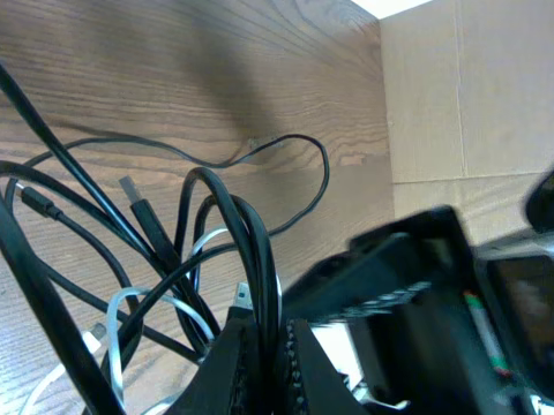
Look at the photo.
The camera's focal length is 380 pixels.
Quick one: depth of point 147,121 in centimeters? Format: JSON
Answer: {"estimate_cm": 39.2}
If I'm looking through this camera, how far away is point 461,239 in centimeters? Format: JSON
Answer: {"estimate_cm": 14.5}
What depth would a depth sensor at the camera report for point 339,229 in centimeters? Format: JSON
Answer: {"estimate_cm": 73.4}
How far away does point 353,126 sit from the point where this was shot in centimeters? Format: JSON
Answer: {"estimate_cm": 79.3}
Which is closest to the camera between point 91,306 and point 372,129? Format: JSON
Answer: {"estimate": "point 91,306"}
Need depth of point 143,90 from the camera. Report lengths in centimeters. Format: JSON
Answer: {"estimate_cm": 39.0}
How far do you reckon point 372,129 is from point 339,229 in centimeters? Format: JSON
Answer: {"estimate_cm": 28.1}
